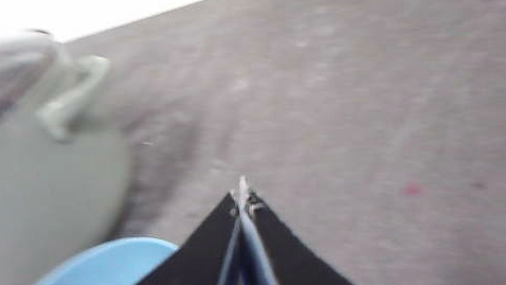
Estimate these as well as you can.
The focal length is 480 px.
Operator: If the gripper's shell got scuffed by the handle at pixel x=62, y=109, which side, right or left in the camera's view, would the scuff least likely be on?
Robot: right
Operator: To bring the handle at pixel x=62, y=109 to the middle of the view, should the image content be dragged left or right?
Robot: right
